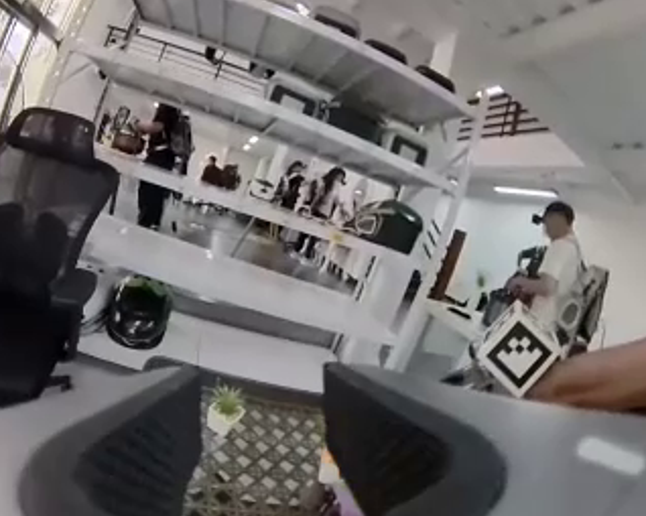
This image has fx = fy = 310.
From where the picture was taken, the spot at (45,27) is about 329.1 centimetres away.
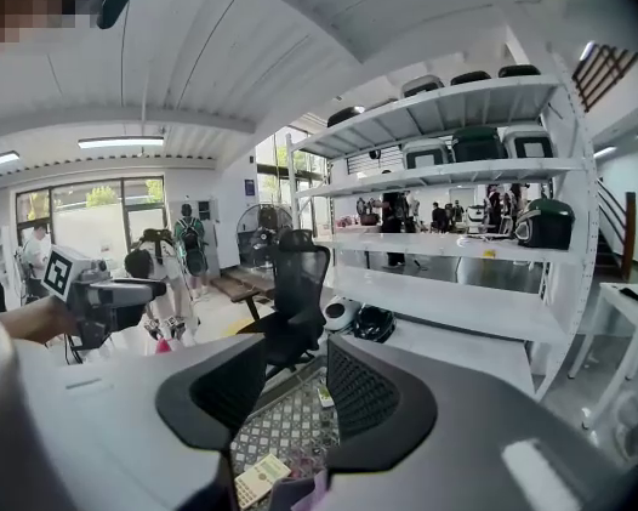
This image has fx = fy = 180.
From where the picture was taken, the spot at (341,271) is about 191.6 centimetres away.
